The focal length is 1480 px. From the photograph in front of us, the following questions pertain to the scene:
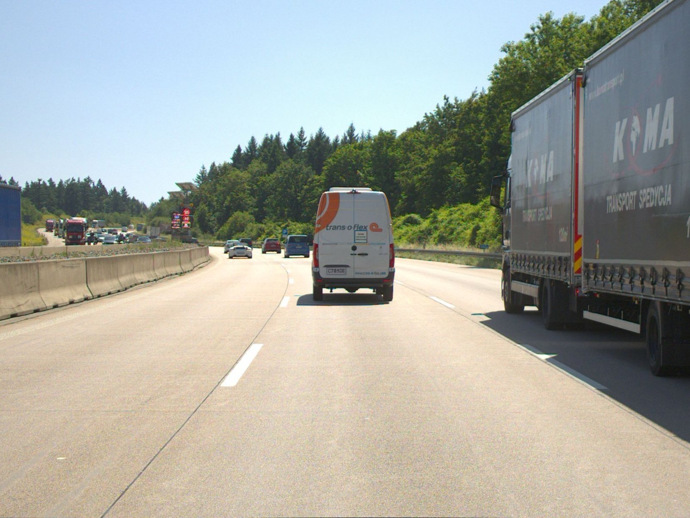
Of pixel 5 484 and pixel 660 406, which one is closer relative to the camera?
pixel 5 484

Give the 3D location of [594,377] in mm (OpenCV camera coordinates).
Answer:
(2851, 1344, 16821)

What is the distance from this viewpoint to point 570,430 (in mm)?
12081

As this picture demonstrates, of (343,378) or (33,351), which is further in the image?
(33,351)

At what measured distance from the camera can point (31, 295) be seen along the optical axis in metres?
29.1

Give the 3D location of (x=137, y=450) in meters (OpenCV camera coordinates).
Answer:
(-1.52, 1.40, 10.90)

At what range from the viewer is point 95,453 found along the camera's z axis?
34.9 feet

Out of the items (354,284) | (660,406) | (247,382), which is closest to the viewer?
(660,406)

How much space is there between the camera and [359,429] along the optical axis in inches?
476

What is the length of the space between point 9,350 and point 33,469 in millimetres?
10601

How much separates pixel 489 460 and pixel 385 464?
0.75 metres

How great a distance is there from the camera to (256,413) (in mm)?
13136

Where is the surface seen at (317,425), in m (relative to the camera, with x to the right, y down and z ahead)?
(-0.23, 1.38, 12.35)

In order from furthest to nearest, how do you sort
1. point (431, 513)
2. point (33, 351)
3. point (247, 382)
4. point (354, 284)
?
point (354, 284)
point (33, 351)
point (247, 382)
point (431, 513)

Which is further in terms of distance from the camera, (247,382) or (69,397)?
(247,382)

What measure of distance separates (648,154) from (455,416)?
5.43m

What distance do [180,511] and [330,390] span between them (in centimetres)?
675

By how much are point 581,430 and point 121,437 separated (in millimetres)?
3740

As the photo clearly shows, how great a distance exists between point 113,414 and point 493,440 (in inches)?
137

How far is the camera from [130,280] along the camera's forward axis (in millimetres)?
42605

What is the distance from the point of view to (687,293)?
14979 mm

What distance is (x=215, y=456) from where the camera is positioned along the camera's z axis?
34.7 feet

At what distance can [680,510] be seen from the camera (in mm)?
8481
